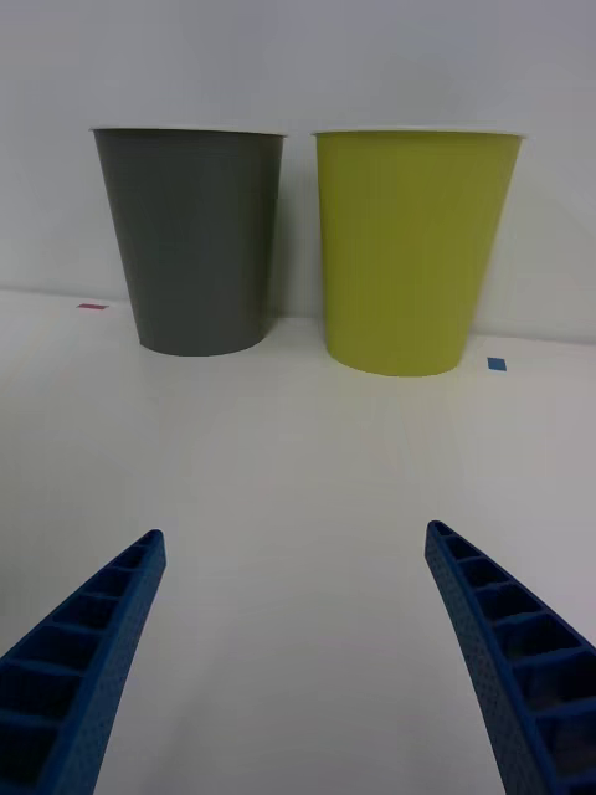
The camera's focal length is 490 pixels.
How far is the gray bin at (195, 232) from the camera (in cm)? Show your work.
Actual span ≈ 22.8 cm
Edge pixels: (182, 354), (188, 130)
Apparent span = √((188 - 182)² + (354 - 130)²) = 224 px
Distance from the camera = focal length × actual span / apparent span = 490 × 22.8 / 224 = 49.9 cm
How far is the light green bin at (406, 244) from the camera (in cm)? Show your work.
Actual span ≈ 23.1 cm
Edge pixels: (419, 129), (419, 374)
Apparent span = 374 - 129 = 245 px
Distance from the camera = focal length × actual span / apparent span = 490 × 23.1 / 245 = 46.2 cm
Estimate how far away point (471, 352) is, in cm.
59.1
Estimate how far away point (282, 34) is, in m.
0.535
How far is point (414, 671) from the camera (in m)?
0.222
